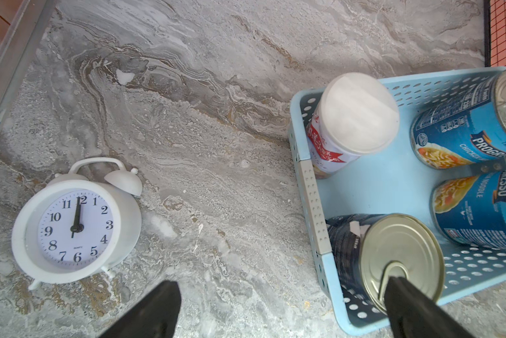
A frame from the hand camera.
Figure out whether the white-lidded can lies left or right of the hand. Right.
By how much should the gripper move forward to bring its tips level with the white-lidded can? I need it in cm. A rough figure will do. Write numbers in words. Ten centimetres.
vertical distance from gripper axis to the white-lidded can (gripper frame)? I need it in cm. A rough figure will do. Write numbers in words. Three centimetres up.
Work out how far the gripper fingertips are from the basket @ (387, 182). I need it in cm. A rough figure will do. Write numbers in words. Twenty-five centimetres.
